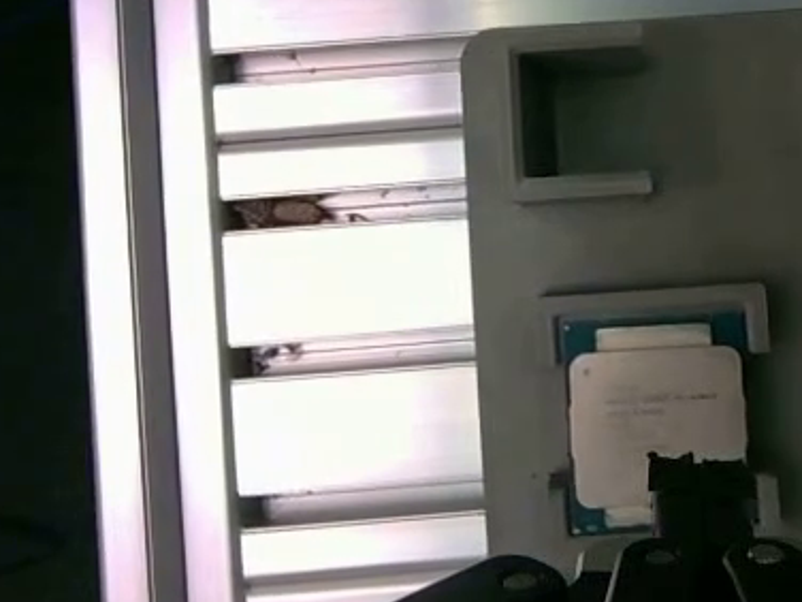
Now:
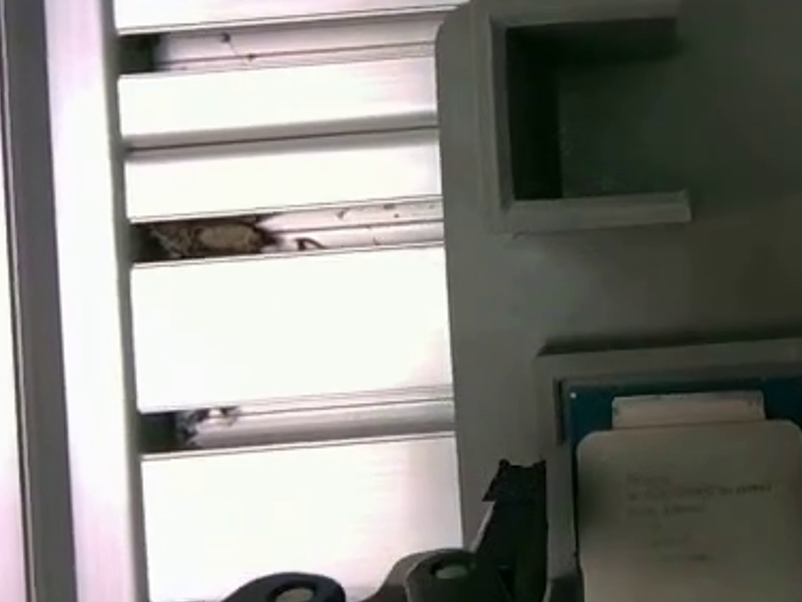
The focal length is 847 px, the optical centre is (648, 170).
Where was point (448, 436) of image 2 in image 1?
[470, 363]
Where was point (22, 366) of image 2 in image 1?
[138, 312]
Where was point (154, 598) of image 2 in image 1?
[241, 492]
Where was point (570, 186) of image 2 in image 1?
[565, 168]
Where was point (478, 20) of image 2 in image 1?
[498, 47]
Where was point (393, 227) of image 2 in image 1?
[424, 204]
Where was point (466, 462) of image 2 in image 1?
[483, 382]
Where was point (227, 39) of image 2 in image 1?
[294, 57]
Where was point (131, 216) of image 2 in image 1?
[222, 196]
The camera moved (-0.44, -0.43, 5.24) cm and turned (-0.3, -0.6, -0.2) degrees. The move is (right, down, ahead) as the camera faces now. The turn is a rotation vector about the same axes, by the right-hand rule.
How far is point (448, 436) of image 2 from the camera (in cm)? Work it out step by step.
Same point in image 1: (470, 363)
Lens distortion: small
Without the rotation = (470, 363) rotated by (0.3, 0.6, 0.2) degrees = (479, 357)
Disparity in y = 357 − 436 = -79 px
Pixels from centre = 357 − 170 = 187 px
Depth = (focal length × move down − pixels from centre × move ahead) / disparity = (847 × (-0.43) − 187 × 5.24) / (-79) = (-364.21 − 979.88) / (-79) = -1344.09 / (-79) = 17.0 cm
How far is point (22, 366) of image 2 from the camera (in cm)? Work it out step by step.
Same point in image 1: (138, 312)
Lens distortion: too large to triangulate
Estimated depth ≈ 17.5 cm
